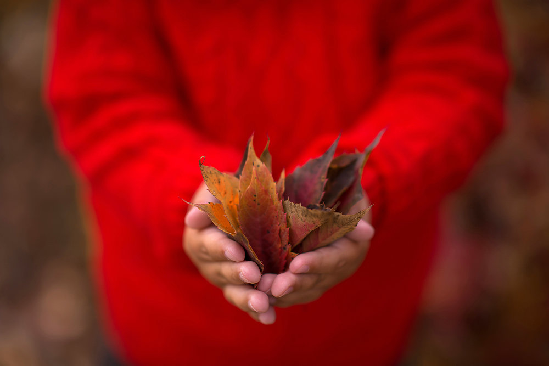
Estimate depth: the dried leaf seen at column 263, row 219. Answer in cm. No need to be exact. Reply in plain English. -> Roughly 37cm.
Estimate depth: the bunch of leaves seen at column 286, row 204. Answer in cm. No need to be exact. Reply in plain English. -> Roughly 36cm.
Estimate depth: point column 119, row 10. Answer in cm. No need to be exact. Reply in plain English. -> Roughly 53cm.
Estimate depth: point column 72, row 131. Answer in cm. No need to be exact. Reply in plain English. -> Roughly 55cm.
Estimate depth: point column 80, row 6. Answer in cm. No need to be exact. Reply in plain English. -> Roughly 53cm.
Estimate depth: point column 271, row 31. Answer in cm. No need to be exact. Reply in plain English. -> Roughly 55cm.
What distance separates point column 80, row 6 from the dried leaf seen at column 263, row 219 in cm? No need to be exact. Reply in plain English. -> 34cm
